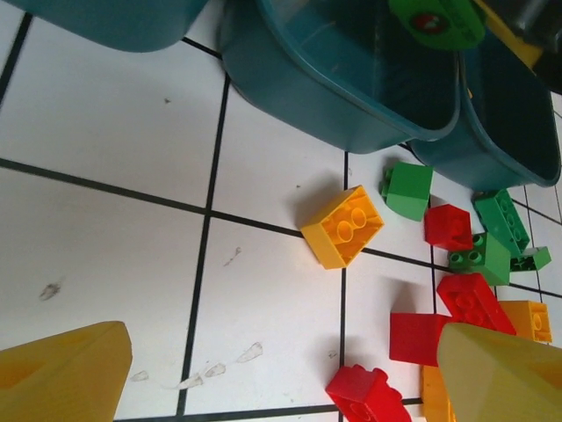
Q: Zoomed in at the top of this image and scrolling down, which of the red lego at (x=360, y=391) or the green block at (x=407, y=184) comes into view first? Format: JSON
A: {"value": "the green block"}
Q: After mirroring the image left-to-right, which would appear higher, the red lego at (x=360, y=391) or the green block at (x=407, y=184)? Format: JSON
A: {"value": "the green block"}
